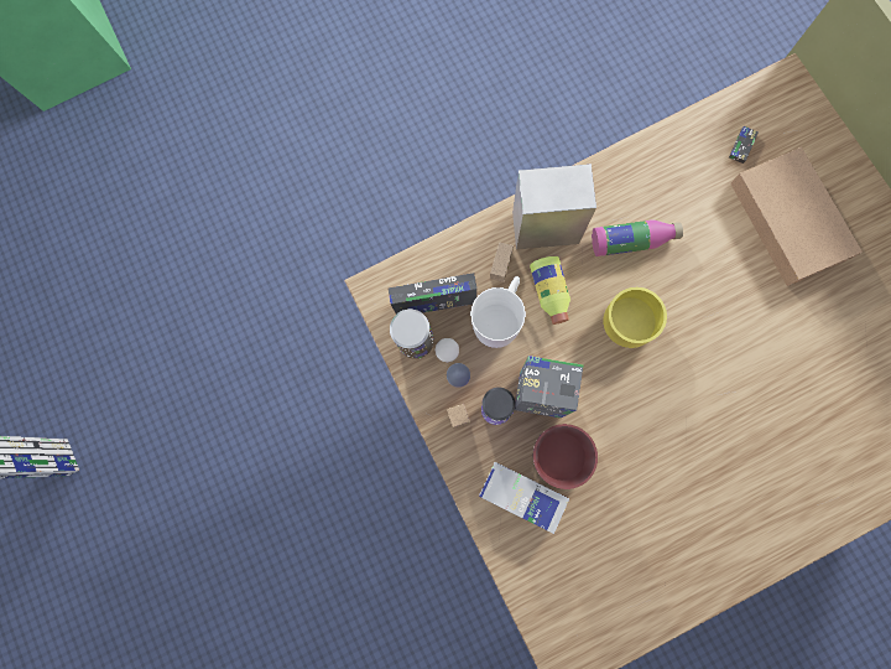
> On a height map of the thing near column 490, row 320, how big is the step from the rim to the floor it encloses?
10 centimetres
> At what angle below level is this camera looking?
79°
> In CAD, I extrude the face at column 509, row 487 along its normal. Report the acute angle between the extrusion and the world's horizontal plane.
90°
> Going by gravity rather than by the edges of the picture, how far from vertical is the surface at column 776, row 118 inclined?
90°
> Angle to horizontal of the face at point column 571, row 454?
0°
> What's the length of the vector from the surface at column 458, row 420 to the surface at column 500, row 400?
9 centimetres
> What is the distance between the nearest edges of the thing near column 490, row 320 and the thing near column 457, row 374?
5 centimetres
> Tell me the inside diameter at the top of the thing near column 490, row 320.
9 centimetres
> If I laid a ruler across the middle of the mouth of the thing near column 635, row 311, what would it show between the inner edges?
9 centimetres
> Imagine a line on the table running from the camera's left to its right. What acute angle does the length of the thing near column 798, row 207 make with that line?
67°
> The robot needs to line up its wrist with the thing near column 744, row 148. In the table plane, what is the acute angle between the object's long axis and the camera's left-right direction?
64°
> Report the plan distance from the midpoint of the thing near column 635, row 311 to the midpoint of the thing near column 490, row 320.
24 centimetres
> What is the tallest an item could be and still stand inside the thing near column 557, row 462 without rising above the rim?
5 centimetres
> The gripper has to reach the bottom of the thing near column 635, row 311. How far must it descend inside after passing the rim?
5 centimetres
